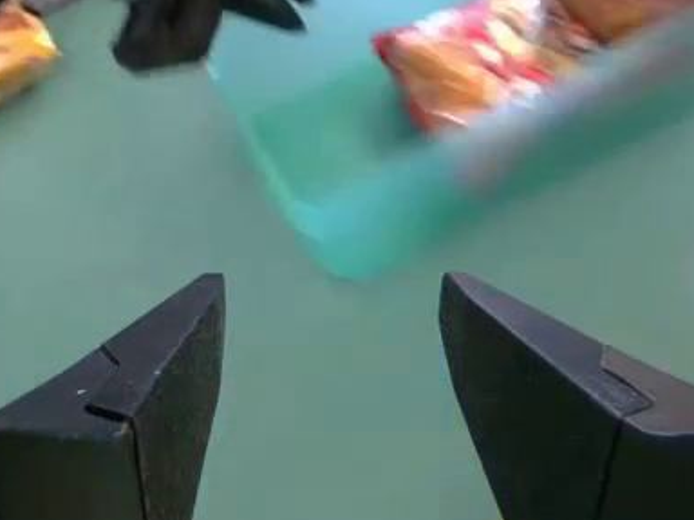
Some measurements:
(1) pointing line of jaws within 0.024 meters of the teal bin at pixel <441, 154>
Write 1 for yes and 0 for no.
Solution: 0
